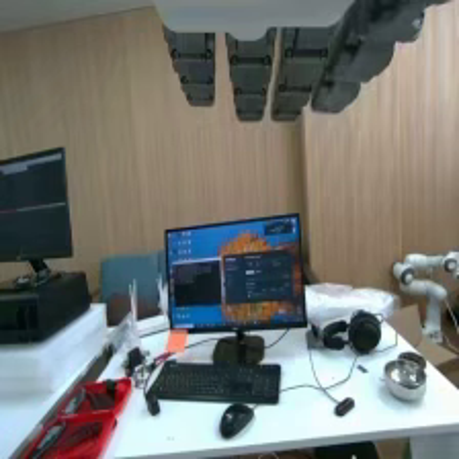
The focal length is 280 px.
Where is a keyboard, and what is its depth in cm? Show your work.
Location: (216, 382)
Edges: (155, 380), (280, 385)
Size in pixels = sqrt((280 - 155)^2 + (385 - 380)^2) = 125 px
Actual size: about 44.3 cm
Distance = focal length * actual size / size in pixels = 280 * 44.3 / 125 = 99.2 cm
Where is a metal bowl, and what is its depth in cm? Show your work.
Location: (406, 380)
Edges: (386, 380), (423, 380)
Size in pixels = 423 - 386 = 37 px
Actual size: about 10.4 cm
Distance = focal length * actual size / size in pixels = 280 * 10.4 / 37 = 78.7 cm
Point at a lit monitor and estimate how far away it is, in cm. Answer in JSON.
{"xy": [236, 277], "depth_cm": 110.5}
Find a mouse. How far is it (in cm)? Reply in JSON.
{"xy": [236, 419], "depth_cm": 77.2}
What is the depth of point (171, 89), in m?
2.716
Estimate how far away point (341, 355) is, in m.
1.024
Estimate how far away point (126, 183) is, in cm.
278.5
